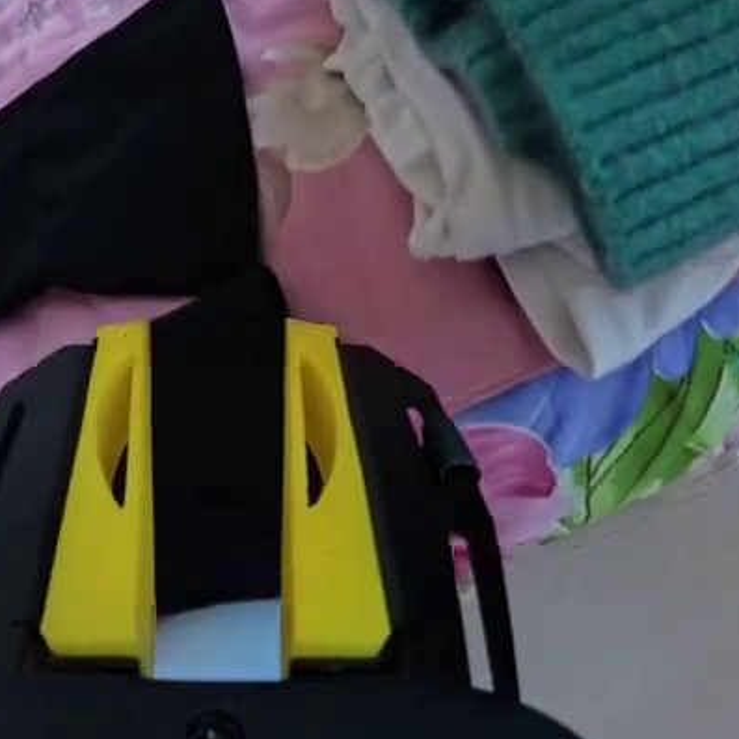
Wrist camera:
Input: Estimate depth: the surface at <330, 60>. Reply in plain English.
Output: The depth of the surface at <330, 60> is 23.7 cm.
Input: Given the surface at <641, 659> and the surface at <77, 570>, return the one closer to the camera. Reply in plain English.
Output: When the surface at <641, 659> and the surface at <77, 570> are compared by distance to the camera, the closer is the surface at <77, 570>.
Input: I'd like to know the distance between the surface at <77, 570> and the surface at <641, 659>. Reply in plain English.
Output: Going straight from the surface at <77, 570> to the surface at <641, 659> covers 74.6 cm.
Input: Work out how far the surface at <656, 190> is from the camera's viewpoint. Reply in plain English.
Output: The estimated depth of the surface at <656, 190> from the camera is 10.1 cm.
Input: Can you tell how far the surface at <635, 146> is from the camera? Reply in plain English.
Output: In camera coordinates, the surface at <635, 146> has a depth of 9.8 cm.
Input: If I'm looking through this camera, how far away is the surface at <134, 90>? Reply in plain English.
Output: Measured from the camera, the surface at <134, 90> is 26.2 cm away.
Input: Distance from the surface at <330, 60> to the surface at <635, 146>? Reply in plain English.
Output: The Euclidean distance from the surface at <635, 146> to the surface at <330, 60> measures 19.1 cm.
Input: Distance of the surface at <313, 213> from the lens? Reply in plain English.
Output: The surface at <313, 213> appears at a camera distance of 22.1 cm.
